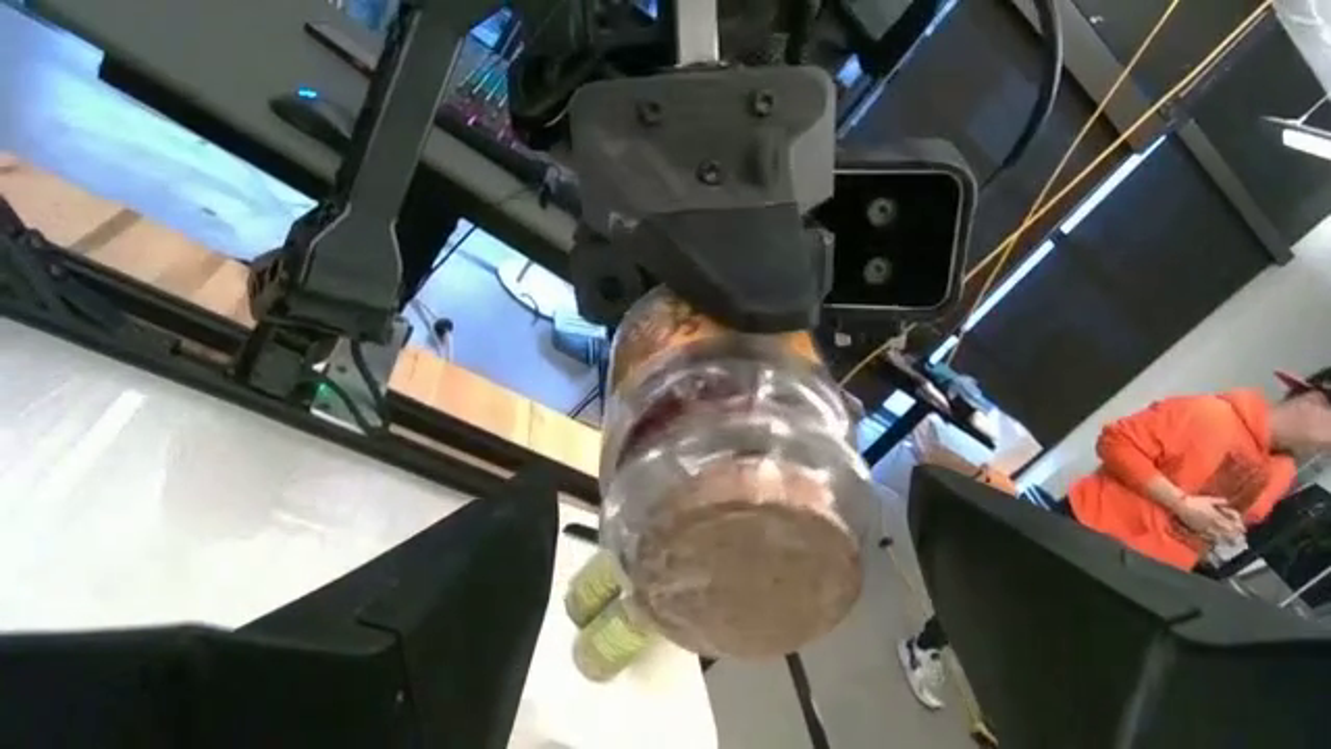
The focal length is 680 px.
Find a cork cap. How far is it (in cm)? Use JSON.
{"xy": [745, 575], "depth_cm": 9.3}
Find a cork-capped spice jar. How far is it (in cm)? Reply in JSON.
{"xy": [737, 487], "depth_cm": 9.0}
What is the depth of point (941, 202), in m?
0.197
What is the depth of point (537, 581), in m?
0.093
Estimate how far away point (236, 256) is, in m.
0.651
